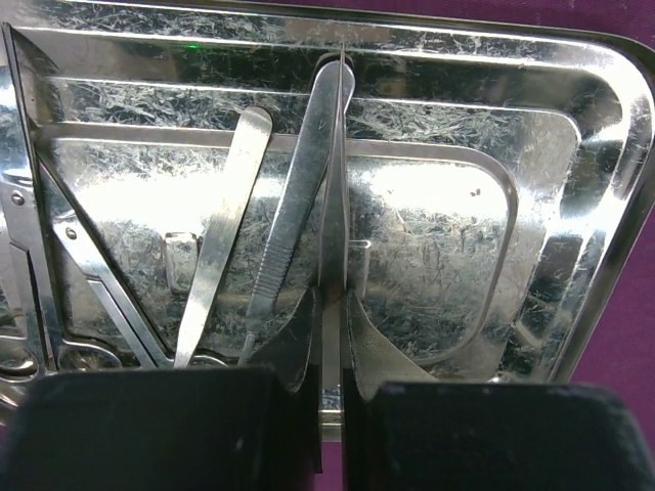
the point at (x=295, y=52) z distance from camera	114 millimetres
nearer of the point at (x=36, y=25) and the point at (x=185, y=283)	the point at (x=36, y=25)
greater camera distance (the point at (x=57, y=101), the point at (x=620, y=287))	the point at (x=620, y=287)
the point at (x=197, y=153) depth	126 millimetres
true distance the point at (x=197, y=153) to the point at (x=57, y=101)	42 millimetres
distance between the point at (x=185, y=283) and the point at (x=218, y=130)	58 millimetres
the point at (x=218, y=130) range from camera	123 millimetres
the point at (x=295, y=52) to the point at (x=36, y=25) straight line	70 millimetres
